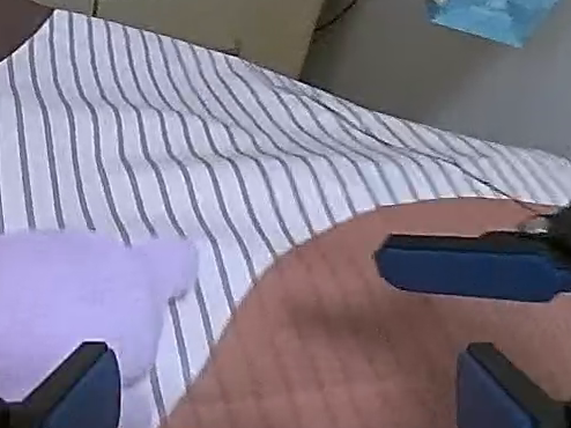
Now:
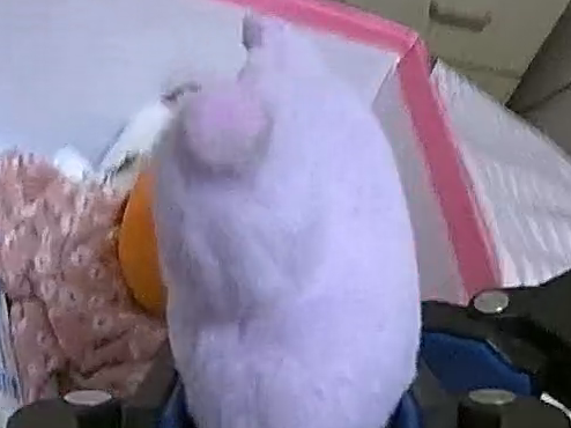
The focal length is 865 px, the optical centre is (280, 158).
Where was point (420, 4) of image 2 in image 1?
out of view
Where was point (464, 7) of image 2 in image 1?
out of view
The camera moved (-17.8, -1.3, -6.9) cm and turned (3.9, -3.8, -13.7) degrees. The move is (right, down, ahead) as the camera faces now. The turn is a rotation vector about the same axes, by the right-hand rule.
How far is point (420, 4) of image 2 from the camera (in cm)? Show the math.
In image 1: out of view, so can't triangulate
Depth ≈ 113.8 cm
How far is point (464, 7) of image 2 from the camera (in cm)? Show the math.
In image 1: out of view, so can't triangulate
Depth ≈ 115.6 cm
